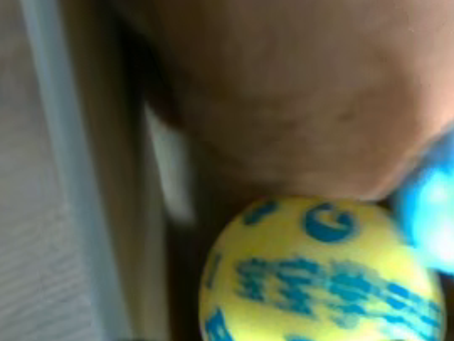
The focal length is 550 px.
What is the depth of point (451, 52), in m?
0.118
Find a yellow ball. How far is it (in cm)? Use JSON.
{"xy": [322, 298], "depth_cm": 12.2}
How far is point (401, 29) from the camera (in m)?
0.109
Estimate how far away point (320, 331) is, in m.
0.120
